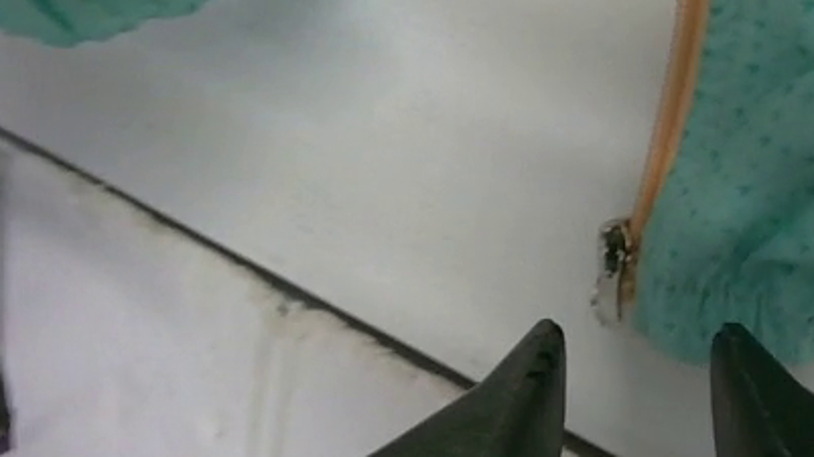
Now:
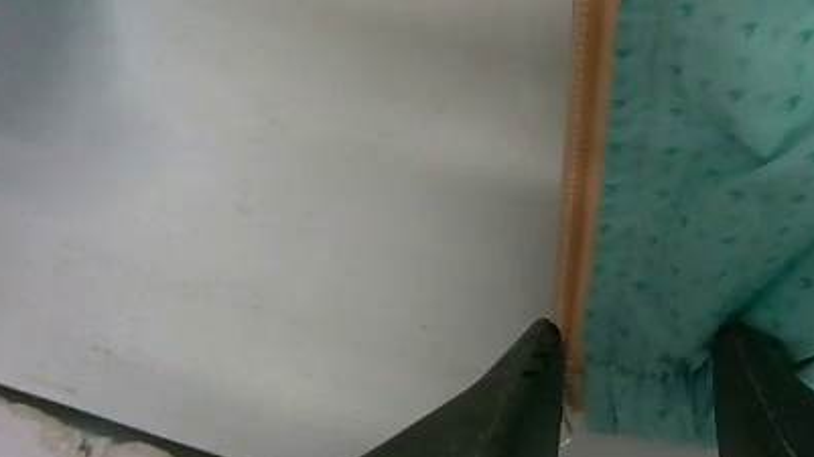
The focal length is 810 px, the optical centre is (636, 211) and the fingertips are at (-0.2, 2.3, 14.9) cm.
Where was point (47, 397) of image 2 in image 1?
[261, 263]
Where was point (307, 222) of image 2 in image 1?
[476, 133]
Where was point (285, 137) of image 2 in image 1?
[468, 58]
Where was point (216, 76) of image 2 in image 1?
[423, 3]
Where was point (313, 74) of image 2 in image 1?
[498, 5]
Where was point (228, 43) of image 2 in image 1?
out of view
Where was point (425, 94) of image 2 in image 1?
[586, 27]
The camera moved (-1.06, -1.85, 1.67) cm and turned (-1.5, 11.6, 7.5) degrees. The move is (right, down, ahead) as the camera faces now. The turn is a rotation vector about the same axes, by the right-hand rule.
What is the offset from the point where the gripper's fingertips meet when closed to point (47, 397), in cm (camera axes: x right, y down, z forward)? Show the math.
Match in image 1: (261, 263)
Lens distortion: small
Corrected for the turn = (261, 263) rotated by (1.5, -11.6, -7.5) degrees = (50, 313)
Parallax in y = 313 − 397 = -84 px
Pixels from centre = 313 − 211 = 102 px
Depth = (focal length × move down − pixels from centre × move ahead) / parallax = (810 × (-1.85) − 102 × 1.67) / (-84) = (-1498.5 − 170.34) / (-84) = -1668.84 / (-84) = 19.9 cm
Right of the camera = (x − centre x) × depth / focal length = (47 − 636) × 19.9 / 810 = -14.5 cm
Down from the camera = (y − centre y) × depth / focal length = (397 − 211) × 19.9 / 810 = 4.6 cm
Offset = (right, down, depth) − fingertips = (-14.5, 4.6, 19.9) − (-0.2, 2.3, 14.9) = (-14.3, 2.3, 5.0) cm
Between the fingers? no
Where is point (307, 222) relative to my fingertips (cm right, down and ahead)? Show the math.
Match in image 1: (476, 133)
Lens distortion: small
Corrected for the turn = (476, 133) rotated by (1.5, -11.6, -7.5) degrees = (285, 140)
Parallax in y = 140 − 222 = -82 px
Pixels from centre = 140 − 211 = -71 px
Depth = (focal length × move down − pixels from centre × move ahead) / parallax = (810 × (-1.85) − (-71) × 1.67) / (-82) = (-1498.5 − (-118.57)) / (-82) = -1379.93 / (-82) = 16.8 cm
Right of the camera = (x − centre x) × depth / focal length = (307 − 636) × 16.8 / 810 = -6.8 cm
Down from the camera = (y − centre y) × depth / focal length = (222 − 211) × 16.8 / 810 = 0.2 cm
Offset = (right, down, depth) − fingertips = (-6.8, 0.2, 16.8) − (-0.2, 2.3, 14.9) = (-6.6, -2.1, 1.9) cm
Between the fingers? no
